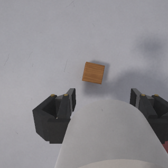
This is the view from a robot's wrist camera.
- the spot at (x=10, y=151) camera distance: 0.240 meters.
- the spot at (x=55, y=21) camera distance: 0.232 meters.
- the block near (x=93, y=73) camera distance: 0.208 meters.
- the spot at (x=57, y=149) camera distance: 0.244 meters.
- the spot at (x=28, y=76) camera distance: 0.235 meters.
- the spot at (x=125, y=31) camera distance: 0.239 meters.
